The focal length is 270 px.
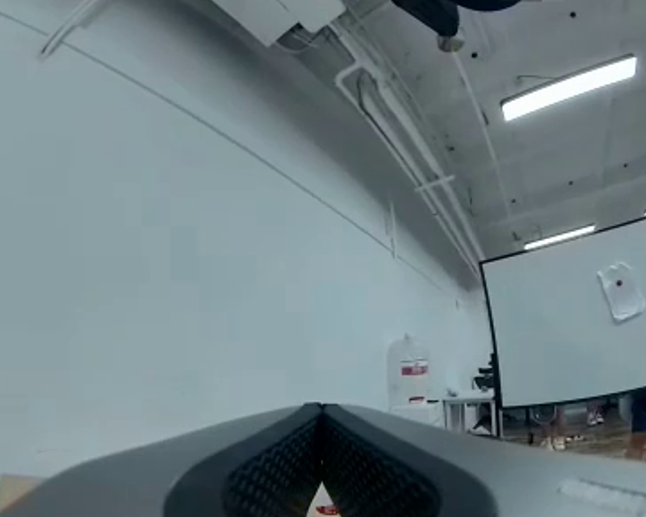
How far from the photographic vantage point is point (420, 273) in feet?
8.967

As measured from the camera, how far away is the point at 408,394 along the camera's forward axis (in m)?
1.573

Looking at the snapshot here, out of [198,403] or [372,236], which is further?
[372,236]

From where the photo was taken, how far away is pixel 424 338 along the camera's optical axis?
7.910 feet

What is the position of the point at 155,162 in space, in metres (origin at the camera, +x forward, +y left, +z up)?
(0.841, 0.585, 0.347)

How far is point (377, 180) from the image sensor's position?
245.0 centimetres

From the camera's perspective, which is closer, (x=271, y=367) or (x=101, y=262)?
(x=101, y=262)

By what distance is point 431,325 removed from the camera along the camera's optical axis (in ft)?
8.658

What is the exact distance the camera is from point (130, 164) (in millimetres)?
765

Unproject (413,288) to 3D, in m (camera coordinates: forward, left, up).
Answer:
(2.467, -0.853, -0.272)

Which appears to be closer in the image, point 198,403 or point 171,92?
point 198,403

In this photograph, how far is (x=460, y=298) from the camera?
4.016m

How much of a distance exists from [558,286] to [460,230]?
2107 millimetres

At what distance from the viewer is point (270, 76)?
156.0cm

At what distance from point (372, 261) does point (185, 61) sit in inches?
64.51

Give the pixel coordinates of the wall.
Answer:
(9,221)

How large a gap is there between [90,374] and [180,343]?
0.282 meters

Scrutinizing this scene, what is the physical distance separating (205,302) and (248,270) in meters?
0.239
